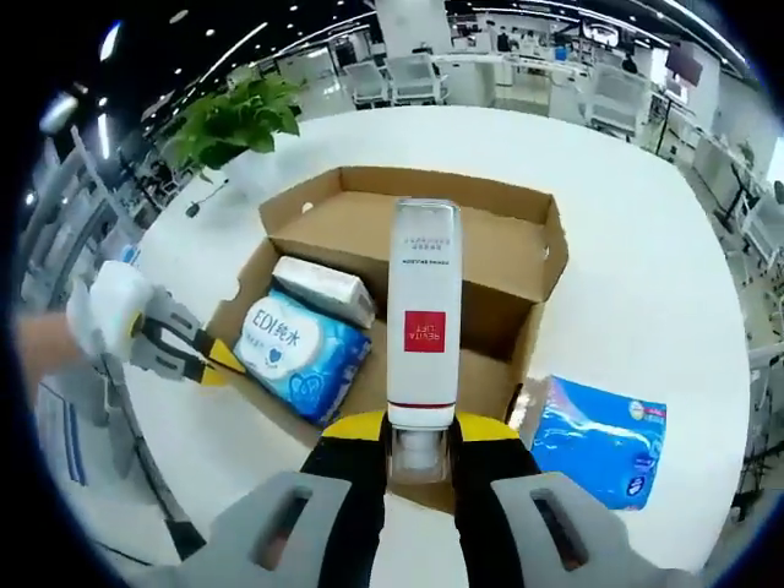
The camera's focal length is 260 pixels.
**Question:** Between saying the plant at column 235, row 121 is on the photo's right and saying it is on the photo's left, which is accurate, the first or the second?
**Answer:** the second

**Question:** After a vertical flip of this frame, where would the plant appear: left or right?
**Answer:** left

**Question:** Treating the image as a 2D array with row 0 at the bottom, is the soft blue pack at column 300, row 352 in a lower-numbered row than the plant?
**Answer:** yes

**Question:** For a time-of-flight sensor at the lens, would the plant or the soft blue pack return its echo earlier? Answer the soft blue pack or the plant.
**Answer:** the soft blue pack

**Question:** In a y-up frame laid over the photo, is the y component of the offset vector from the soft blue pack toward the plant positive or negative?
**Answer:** positive

